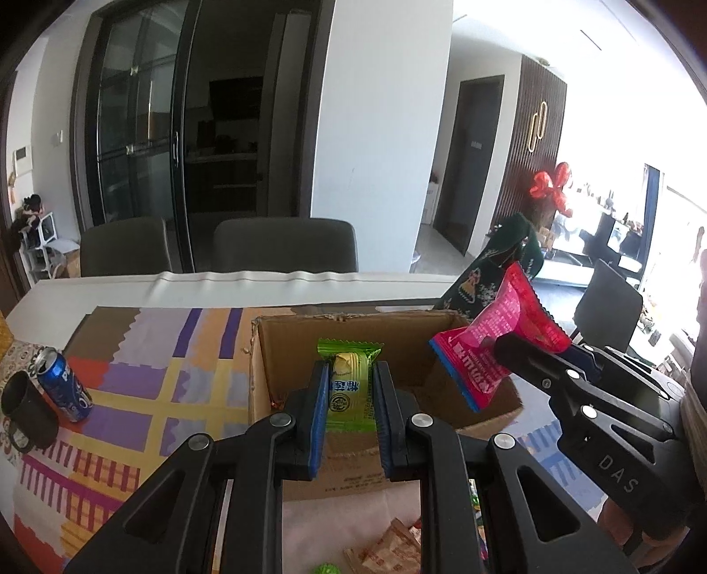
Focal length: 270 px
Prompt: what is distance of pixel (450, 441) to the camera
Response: 2.6 in.

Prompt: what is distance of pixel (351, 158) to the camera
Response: 45.7 in.

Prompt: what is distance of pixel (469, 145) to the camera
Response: 107.4 in.

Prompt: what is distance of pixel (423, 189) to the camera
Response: 51.3 in.

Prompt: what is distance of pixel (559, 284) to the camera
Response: 92.4 in.

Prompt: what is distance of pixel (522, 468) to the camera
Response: 2.1 in.

